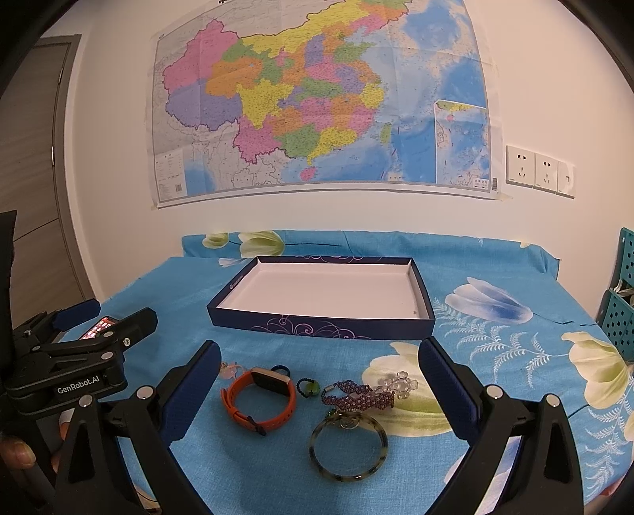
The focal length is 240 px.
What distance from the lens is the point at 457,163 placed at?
413mm

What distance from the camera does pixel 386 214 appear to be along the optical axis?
50.0 cm

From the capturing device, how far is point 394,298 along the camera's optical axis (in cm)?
35.5

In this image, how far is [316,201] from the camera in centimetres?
52.4

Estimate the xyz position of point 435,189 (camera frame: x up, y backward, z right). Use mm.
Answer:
(179, -451, 249)

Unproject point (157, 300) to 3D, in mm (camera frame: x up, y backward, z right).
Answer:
(-50, -382, -301)

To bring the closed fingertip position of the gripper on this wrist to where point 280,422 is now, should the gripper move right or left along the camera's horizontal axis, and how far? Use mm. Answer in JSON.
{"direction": "left", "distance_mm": 33}

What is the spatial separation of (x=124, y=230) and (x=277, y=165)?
69.6 centimetres

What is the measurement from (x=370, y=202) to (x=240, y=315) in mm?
356

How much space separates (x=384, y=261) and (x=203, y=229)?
0.495 m

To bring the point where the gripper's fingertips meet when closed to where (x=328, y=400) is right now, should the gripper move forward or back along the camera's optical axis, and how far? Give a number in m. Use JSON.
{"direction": "forward", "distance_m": 0.075}

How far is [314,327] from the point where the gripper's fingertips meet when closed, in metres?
0.156

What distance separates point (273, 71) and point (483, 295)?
24.46 inches

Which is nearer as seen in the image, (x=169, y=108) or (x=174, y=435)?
(x=174, y=435)

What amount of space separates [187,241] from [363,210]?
19.30 inches

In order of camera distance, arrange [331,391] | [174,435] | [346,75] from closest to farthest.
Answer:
[174,435]
[331,391]
[346,75]

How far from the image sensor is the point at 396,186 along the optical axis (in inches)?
18.53

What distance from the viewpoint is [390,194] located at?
0.480 metres

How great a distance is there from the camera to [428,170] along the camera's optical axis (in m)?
0.437

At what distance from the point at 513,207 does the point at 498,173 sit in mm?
89

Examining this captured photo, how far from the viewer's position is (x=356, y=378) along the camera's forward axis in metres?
0.228

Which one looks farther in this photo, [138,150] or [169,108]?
[138,150]

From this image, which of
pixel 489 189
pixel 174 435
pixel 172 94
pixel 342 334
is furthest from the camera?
pixel 172 94

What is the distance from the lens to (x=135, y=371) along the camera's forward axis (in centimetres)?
22.7

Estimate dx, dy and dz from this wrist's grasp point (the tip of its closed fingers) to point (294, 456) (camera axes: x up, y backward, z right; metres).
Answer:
(-0.110, -0.025, -0.020)

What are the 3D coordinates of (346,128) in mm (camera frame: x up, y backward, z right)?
(301, -438, 58)

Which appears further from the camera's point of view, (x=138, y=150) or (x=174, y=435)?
(x=138, y=150)
